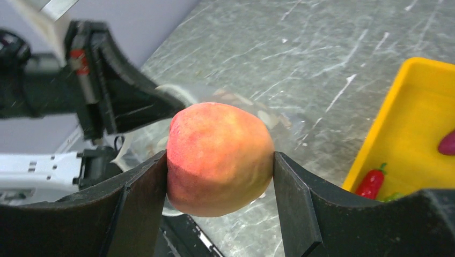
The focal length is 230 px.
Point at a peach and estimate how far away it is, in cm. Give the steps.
Location: (220, 143)
Edge pixels: (220, 103), (220, 216)
Span in pixels = 216 - 103 = 113 px
Actual span ≈ 6.6 cm
Distance from the camera = focal length × actual span / span in pixels = 230 × 6.6 / 113 = 13.4 cm
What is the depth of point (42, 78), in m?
0.187
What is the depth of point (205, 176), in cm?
12.1
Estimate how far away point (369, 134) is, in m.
0.355
